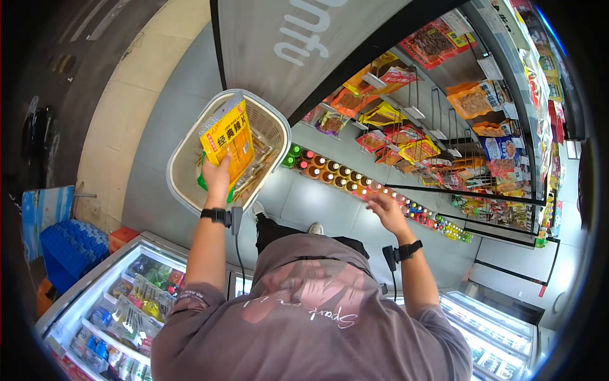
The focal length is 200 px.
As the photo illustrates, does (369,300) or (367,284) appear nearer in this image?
(369,300)

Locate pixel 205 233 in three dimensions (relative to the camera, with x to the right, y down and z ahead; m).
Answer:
(-0.199, 0.101, 0.377)

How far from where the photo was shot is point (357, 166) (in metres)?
1.394

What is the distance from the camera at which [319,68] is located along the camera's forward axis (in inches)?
15.31

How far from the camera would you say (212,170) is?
0.445 metres

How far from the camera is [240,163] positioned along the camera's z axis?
1.776 ft

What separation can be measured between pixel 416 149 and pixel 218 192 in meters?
1.184

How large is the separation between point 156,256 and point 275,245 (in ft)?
3.307

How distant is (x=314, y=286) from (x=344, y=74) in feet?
1.434

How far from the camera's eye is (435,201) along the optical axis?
1808mm

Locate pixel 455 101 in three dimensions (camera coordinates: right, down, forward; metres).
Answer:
(0.608, -0.324, 0.511)

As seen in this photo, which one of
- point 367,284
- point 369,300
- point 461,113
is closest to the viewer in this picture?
point 369,300

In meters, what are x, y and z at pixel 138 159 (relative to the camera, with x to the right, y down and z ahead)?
(-1.615, -0.270, 1.473)

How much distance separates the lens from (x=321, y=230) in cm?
145.3

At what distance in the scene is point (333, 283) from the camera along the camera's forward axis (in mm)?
305

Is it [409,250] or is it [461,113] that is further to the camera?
[461,113]

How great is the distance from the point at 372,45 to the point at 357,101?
27.90 inches

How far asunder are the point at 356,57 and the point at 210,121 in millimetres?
336

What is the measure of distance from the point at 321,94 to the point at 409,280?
1.793 feet

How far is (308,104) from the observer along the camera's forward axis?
1.996 ft

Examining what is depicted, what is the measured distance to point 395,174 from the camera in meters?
1.518

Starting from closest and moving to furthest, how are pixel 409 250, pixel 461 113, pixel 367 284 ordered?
pixel 367 284 < pixel 409 250 < pixel 461 113
